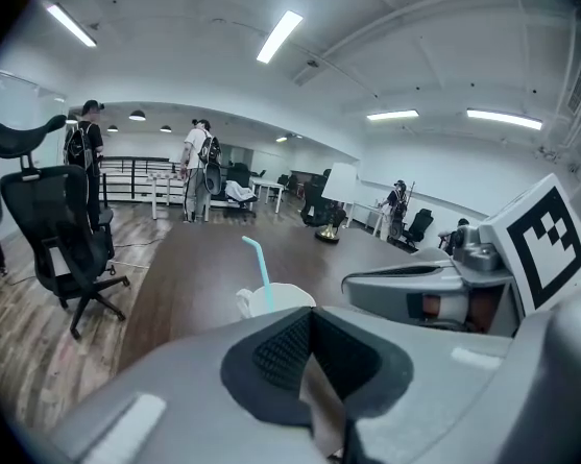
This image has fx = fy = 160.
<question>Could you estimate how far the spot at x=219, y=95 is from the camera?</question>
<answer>approx. 2.45 meters</answer>
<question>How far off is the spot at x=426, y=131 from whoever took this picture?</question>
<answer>approx. 2.67 meters</answer>
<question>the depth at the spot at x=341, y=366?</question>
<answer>approx. 0.07 meters</answer>
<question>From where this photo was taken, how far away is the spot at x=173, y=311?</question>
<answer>approx. 0.24 meters</answer>
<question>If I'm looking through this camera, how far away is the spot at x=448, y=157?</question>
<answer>approx. 2.37 meters</answer>
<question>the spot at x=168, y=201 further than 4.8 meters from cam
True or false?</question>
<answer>false</answer>
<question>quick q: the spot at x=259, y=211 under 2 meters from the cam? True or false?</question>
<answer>false</answer>
